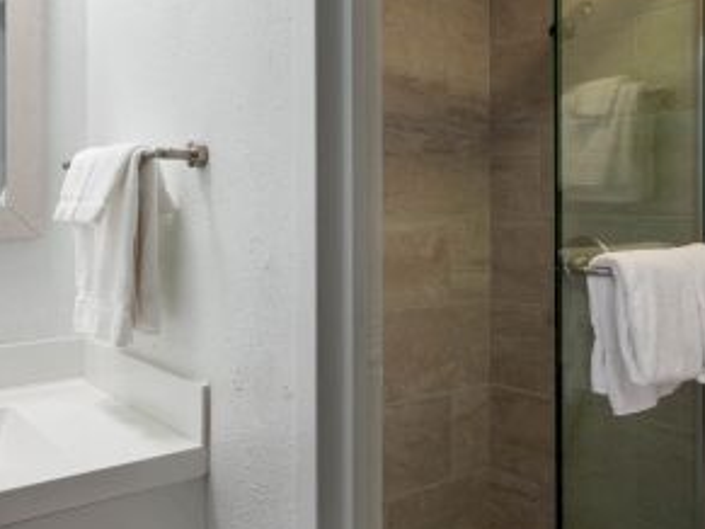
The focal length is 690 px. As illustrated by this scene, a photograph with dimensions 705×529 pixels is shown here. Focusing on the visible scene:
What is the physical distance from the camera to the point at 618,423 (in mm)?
1773

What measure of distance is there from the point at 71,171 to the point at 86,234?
0.41ft

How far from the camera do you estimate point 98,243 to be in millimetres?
1201

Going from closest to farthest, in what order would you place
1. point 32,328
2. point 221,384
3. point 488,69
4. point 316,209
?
point 316,209 → point 221,384 → point 32,328 → point 488,69

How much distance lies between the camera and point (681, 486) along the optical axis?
1.93 meters

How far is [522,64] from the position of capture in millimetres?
2192

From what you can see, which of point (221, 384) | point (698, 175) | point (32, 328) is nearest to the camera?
point (221, 384)

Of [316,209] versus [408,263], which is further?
[408,263]

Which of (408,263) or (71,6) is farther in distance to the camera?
(408,263)

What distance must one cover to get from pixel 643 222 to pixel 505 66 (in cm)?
74

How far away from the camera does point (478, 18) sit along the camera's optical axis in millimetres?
2231

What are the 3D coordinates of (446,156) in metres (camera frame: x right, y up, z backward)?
(0.27, 0.33, -2.17)

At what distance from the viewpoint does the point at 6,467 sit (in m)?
1.10

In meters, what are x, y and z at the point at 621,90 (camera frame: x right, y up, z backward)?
(0.61, 0.41, -1.72)

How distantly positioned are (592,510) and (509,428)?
559mm

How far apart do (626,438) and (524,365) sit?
456 millimetres

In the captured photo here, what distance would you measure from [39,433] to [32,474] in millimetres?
198

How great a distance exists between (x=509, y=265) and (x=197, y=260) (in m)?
1.30

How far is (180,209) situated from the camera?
122cm

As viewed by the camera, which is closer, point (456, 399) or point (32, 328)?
point (32, 328)

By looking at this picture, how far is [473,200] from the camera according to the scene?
2.24m

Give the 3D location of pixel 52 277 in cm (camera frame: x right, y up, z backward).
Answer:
(-68, -3, -148)

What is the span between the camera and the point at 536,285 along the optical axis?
2134 millimetres
